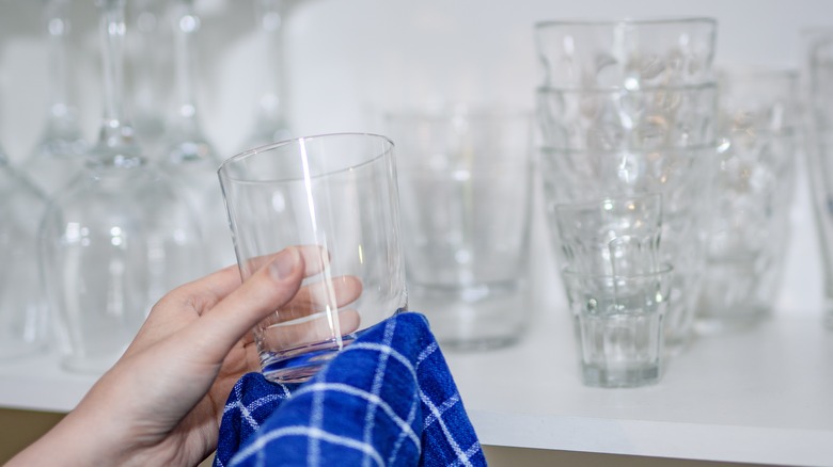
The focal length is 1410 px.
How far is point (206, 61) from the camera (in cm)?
92.2
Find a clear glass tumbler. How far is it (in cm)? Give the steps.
Pixel: (750, 197)
Opposite edges: (733, 327), (767, 67)
Apparent span = sqrt((767 - 733)^2 + (327 - 67)^2) = 262 px
True span ≈ 14.7 cm
Distance = focal length * true span / apparent span = 1410 * 14.7 / 262 = 79.1 cm
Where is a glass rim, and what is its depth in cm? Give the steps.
Pixel: (629, 20)
Opposite edges: (533, 25), (717, 20)
Apparent span = sqrt((717 - 533)^2 + (25 - 20)^2) = 184 px
True span ≈ 9.5 cm
Distance = focal length * true span / apparent span = 1410 * 9.5 / 184 = 72.8 cm
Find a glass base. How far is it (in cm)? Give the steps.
Pixel: (302, 359)
Opposite edges: (263, 374), (365, 329)
Apparent span = sqrt((365 - 263)^2 + (374 - 329)^2) = 111 px
True span ≈ 4.9 cm
Distance = focal length * true span / apparent span = 1410 * 4.9 / 111 = 62.2 cm
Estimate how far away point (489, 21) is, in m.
0.856
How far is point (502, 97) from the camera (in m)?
0.859
